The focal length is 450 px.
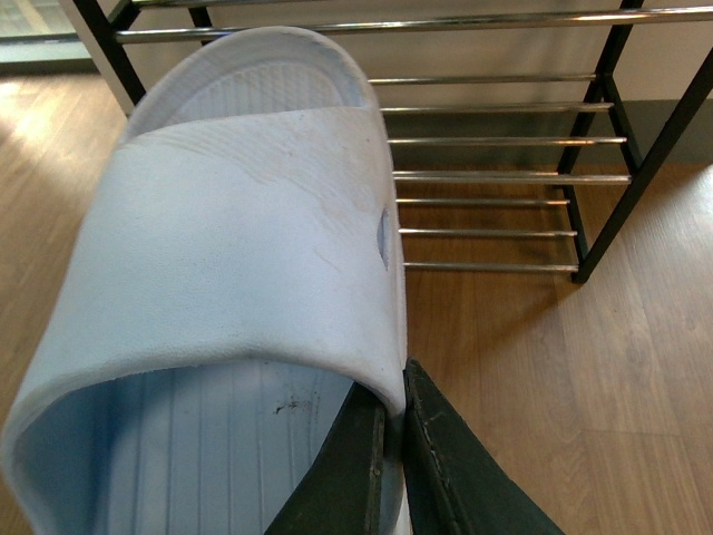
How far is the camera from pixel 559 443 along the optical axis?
0.498 meters

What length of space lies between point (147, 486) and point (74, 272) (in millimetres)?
64

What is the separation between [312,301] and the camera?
0.079 meters

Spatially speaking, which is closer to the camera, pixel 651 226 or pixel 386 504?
pixel 386 504

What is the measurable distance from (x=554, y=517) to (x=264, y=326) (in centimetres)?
51.0

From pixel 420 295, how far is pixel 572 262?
0.713 ft

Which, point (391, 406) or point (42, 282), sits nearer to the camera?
point (391, 406)

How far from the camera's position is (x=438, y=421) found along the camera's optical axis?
74 millimetres

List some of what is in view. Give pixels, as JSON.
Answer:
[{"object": "shoe rack", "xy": [490, 139]}]

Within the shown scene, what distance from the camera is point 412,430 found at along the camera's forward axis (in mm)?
77

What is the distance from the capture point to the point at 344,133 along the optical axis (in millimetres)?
111

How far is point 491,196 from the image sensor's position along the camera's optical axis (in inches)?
27.09

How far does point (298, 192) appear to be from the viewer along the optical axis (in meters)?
0.094

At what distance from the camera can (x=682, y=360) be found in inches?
21.15

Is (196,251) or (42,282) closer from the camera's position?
(196,251)

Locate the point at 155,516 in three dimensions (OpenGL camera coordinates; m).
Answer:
(-0.054, -0.065, -0.117)

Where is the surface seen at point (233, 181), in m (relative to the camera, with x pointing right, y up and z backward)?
(-0.026, 0.020, -0.095)

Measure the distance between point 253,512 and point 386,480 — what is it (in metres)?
0.055
